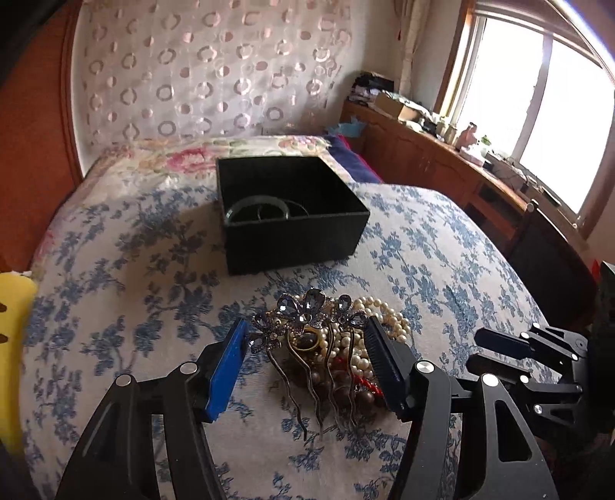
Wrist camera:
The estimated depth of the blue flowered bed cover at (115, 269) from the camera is 7 in.
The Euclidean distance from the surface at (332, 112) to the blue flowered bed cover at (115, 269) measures 90 in.
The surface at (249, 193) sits 11 in from the camera.
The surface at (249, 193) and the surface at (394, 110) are 68 in apart.
